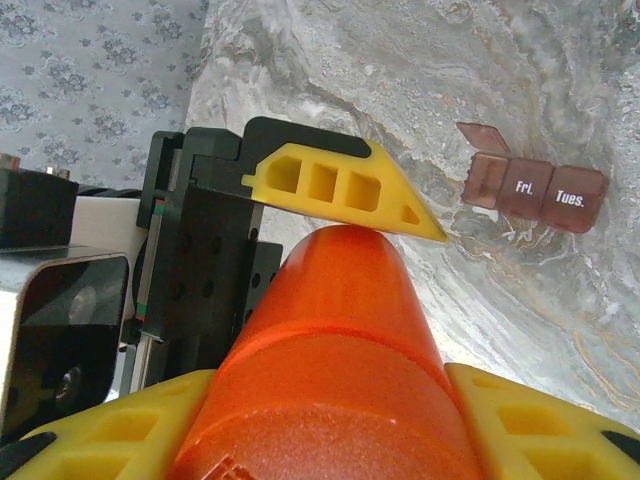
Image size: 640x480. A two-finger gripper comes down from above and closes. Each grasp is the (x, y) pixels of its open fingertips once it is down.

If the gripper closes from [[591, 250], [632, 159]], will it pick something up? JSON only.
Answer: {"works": false, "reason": "off_balance"}

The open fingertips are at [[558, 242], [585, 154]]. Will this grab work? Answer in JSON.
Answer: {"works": true}

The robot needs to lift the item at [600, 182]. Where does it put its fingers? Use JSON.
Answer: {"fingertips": [[487, 113], [551, 230]]}

